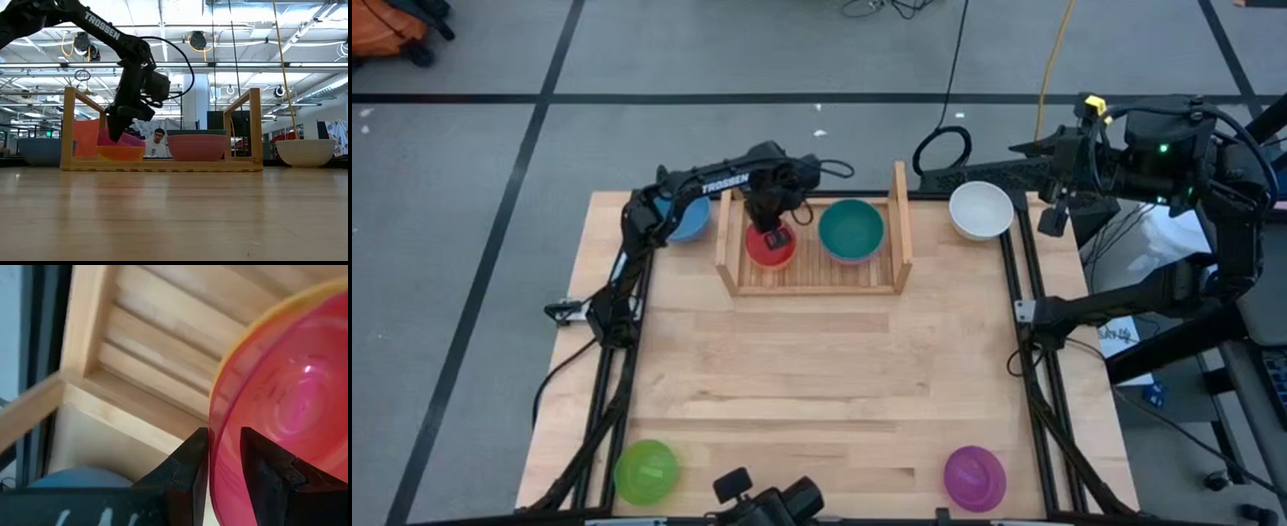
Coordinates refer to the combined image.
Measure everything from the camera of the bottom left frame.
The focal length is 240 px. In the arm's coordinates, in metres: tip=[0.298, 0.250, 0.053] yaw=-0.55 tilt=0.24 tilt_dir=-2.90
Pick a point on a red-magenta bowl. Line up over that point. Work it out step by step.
Red-magenta bowl: at (322, 395)
Spot straight below the gripper: (233, 410)
Offset right in the image ≈ 0.050 m
Offset up in the image ≈ 0.005 m
Image right, in the arm's axes = (cos(yaw), sin(yaw)) = (cos(-0.55), sin(-0.55)) = (0.853, -0.523)
Image up, in the arm's axes = (-sin(yaw), cos(yaw)) = (0.523, 0.853)
Move = offset right × image right + offset up × image up = 0.050 × (0.853, -0.523) + 0.005 × (0.523, 0.853) = (0.045, -0.022) m
New position = tip + move = (0.298, 0.250) + (0.045, -0.022) = (0.343, 0.228) m
Distance to move = √(0.045² + (-0.022)²) = 0.050 m
Lined up before the move (within 0.02 m)? 0.050 ≥ 0.02, so no
